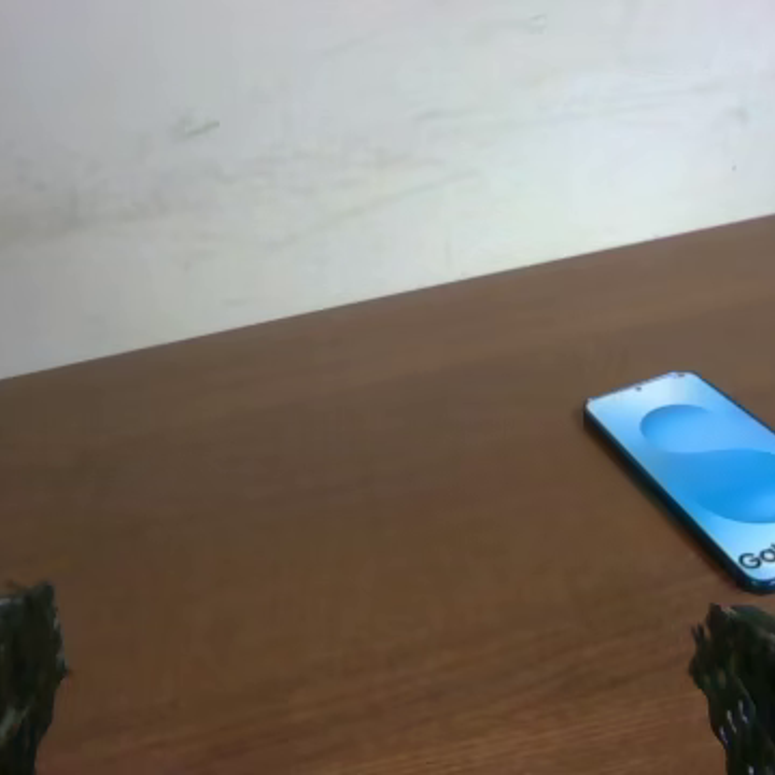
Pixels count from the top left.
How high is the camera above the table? 25.0 cm
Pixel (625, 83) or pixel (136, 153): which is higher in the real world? pixel (136, 153)
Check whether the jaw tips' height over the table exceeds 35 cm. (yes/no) no
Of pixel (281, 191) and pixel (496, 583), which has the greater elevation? pixel (281, 191)
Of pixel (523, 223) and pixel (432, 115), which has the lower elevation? pixel (523, 223)
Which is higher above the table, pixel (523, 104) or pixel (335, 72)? pixel (335, 72)
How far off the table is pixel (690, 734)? 0.0 cm
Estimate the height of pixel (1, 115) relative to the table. 21.2 cm
